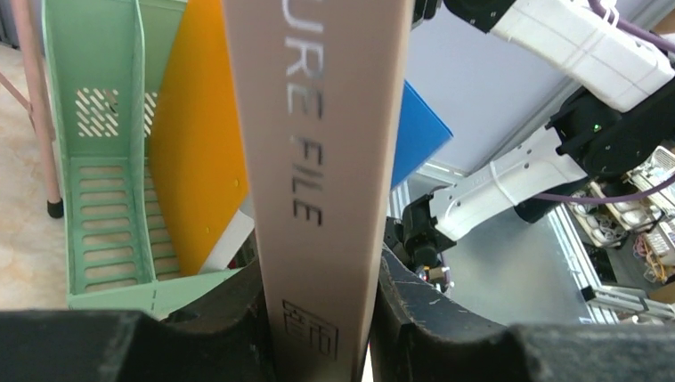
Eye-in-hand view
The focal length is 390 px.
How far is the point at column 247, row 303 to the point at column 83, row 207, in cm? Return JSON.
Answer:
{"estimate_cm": 54.3}
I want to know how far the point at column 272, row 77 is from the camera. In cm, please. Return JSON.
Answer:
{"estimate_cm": 6.1}
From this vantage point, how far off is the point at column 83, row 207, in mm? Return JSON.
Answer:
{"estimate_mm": 513}
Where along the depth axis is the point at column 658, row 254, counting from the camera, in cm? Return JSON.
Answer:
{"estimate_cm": 271.9}
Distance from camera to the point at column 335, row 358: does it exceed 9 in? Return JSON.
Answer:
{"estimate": false}
